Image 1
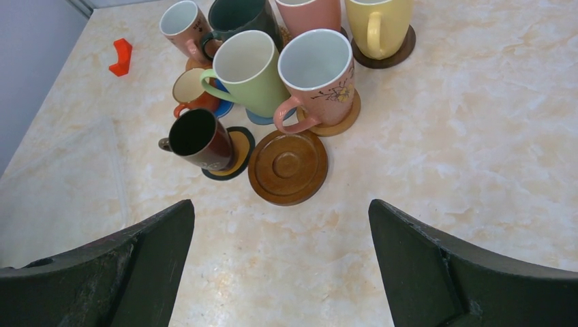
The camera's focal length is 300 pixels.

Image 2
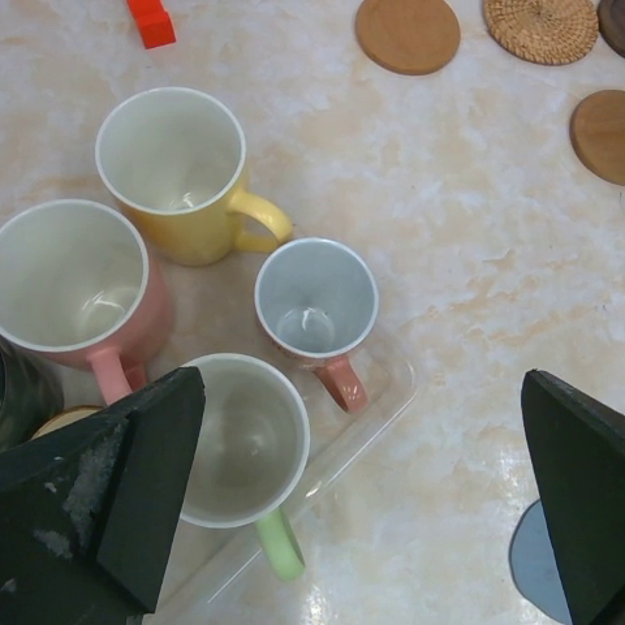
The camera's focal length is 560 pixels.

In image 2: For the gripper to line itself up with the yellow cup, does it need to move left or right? left
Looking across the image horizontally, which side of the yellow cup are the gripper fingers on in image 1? left
